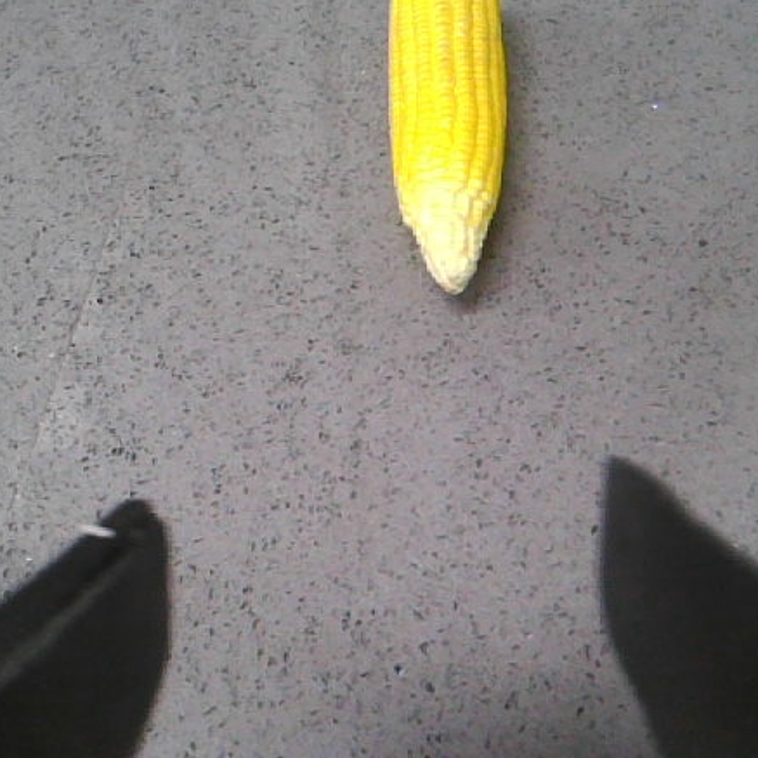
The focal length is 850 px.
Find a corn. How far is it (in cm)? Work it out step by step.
Location: (446, 71)
Edges: (391, 113), (505, 113)
Span in pixels = 505 − 391 = 114 px
Physical span ≈ 4.5 cm
Depth = focal length × physical span ÷ span in pixels = 850 × 4.5 ÷ 114 = 33.6 cm
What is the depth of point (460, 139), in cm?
31.3
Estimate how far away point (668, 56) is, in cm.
40.3
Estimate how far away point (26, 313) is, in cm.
32.2
